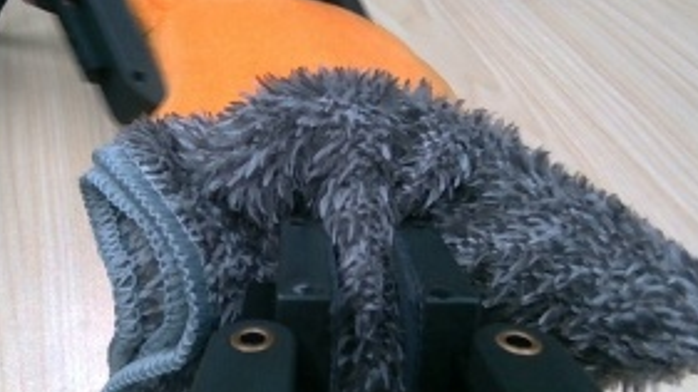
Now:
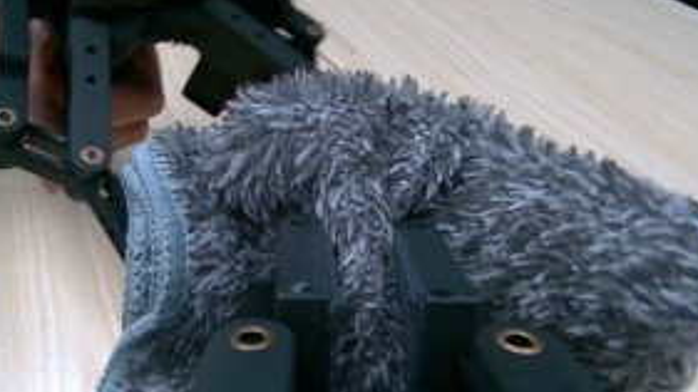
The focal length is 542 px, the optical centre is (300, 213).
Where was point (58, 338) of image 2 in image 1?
hidden
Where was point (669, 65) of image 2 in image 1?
out of view
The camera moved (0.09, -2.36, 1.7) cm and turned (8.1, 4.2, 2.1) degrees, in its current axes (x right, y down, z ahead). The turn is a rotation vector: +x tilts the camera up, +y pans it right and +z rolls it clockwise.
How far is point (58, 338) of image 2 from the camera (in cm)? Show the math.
In image 1: hidden, so can't triangulate
Estimated depth ≈ 22.1 cm
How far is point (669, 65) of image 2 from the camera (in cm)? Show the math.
In image 1: out of view, so can't triangulate
Estimated depth ≈ 39.0 cm
